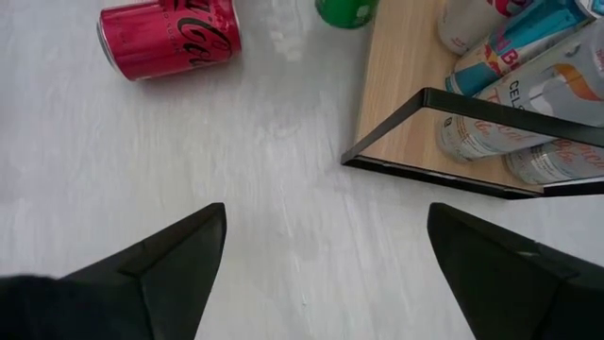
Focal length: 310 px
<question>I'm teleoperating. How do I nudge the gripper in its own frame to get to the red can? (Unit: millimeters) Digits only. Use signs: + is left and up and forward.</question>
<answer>131, 71, 204</answer>
